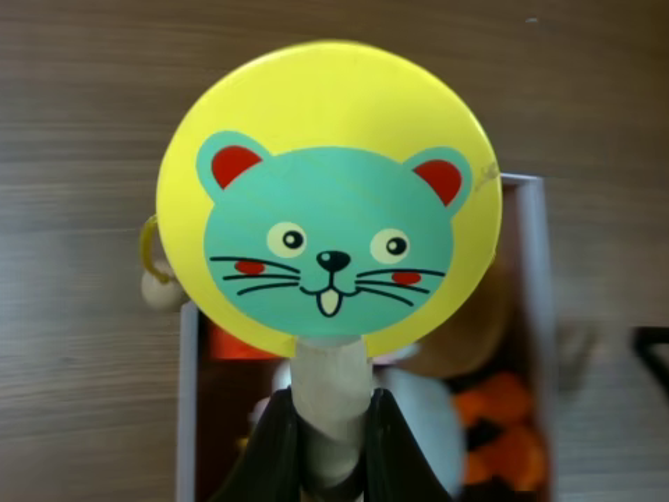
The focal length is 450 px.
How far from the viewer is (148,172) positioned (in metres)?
0.294

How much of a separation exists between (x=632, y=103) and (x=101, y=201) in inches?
17.30

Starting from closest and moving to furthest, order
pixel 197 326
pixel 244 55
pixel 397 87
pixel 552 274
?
pixel 397 87, pixel 197 326, pixel 244 55, pixel 552 274

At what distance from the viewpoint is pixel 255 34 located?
32.3cm

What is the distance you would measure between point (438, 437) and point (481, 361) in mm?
49

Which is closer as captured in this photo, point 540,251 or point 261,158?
point 261,158

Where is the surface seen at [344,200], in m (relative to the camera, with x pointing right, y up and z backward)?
(0.001, 0.007, -0.066)

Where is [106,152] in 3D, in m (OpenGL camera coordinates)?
(-0.146, 0.063, -0.290)

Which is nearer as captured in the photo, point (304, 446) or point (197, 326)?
point (304, 446)

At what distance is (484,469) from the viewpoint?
0.842ft

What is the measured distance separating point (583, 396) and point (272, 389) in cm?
24.4

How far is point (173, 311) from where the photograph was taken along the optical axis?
0.945ft

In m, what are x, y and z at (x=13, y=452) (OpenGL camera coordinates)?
(-0.185, -0.116, -0.258)

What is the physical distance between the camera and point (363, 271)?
0.232 ft

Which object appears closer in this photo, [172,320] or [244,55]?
[172,320]

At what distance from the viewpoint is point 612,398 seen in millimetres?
357

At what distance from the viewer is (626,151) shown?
1.279 feet

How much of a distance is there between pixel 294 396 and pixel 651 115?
46.0cm

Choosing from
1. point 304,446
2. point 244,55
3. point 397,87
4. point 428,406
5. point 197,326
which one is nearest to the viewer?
point 397,87

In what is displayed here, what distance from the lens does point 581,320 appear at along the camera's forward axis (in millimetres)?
359

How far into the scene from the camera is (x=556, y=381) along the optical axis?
34.7 centimetres

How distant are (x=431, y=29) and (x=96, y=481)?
0.391 m

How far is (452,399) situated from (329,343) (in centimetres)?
21.0
